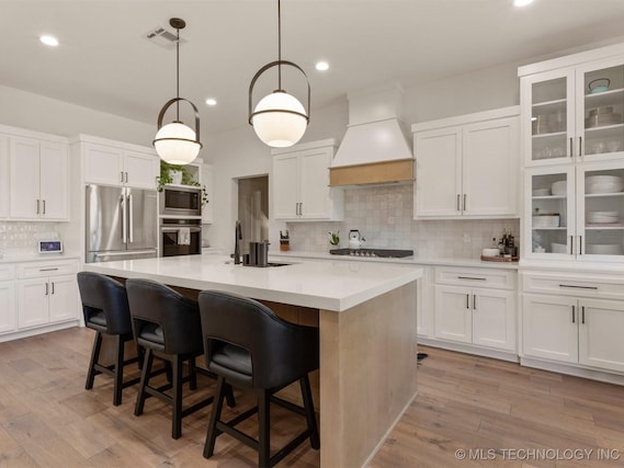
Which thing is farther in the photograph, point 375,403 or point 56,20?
point 56,20

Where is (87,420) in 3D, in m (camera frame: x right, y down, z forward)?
(-1.41, 1.17, 2.19)

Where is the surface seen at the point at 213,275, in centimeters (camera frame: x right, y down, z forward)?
(-61, 26, 216)

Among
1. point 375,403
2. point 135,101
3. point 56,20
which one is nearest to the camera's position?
point 375,403

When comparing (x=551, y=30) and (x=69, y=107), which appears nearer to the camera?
(x=551, y=30)

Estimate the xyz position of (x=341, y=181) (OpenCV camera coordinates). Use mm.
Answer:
(356, -638, 4301)

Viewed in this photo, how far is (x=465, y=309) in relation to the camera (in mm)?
3400

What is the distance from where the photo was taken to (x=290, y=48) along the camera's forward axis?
3262 millimetres

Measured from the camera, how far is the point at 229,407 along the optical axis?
2.39m

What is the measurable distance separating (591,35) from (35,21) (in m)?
4.67

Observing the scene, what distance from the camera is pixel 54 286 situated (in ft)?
13.4

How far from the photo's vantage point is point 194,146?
2.73 metres

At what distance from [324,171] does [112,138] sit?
10.4 feet

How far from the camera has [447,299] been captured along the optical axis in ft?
11.5

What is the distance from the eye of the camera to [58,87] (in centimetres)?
407

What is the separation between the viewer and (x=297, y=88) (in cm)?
421

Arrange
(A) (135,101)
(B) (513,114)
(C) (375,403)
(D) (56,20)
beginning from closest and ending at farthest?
1. (C) (375,403)
2. (D) (56,20)
3. (B) (513,114)
4. (A) (135,101)

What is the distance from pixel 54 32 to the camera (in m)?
2.94

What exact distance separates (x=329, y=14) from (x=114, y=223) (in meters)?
3.53

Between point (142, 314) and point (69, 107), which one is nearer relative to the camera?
point (142, 314)

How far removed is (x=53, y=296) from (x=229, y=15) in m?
3.65

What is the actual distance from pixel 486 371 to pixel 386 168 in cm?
222

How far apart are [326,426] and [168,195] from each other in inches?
173
